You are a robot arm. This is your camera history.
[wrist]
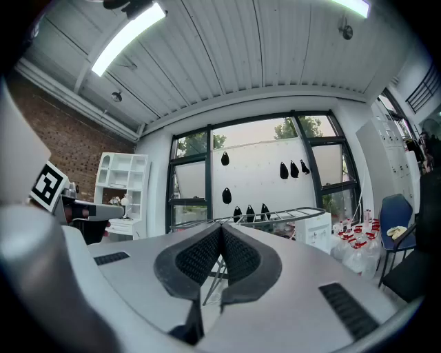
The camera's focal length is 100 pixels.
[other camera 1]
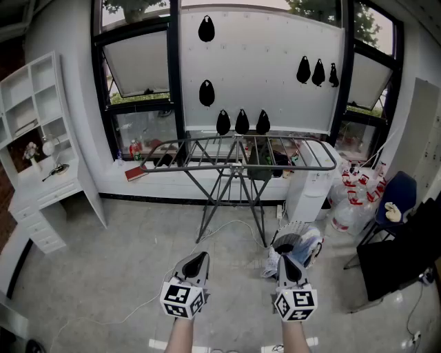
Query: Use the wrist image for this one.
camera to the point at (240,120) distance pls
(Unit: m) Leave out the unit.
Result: 1.93
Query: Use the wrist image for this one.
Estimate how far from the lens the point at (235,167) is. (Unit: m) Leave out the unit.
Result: 1.75
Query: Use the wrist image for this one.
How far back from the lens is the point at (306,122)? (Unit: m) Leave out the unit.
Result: 1.59
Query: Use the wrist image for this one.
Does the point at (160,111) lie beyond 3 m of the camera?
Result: No.
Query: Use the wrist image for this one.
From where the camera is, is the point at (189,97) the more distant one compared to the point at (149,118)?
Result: No.
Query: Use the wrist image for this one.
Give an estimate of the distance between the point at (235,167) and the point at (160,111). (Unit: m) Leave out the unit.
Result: 2.00
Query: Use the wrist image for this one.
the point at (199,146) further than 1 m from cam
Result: Yes.
